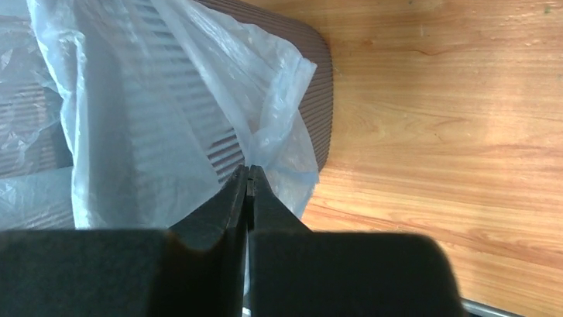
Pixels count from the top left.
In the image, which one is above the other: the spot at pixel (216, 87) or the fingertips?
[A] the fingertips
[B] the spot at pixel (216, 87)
B

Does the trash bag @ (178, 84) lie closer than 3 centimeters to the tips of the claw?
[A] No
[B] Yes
A

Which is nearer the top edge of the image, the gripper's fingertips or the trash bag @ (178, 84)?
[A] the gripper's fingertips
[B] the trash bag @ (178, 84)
B

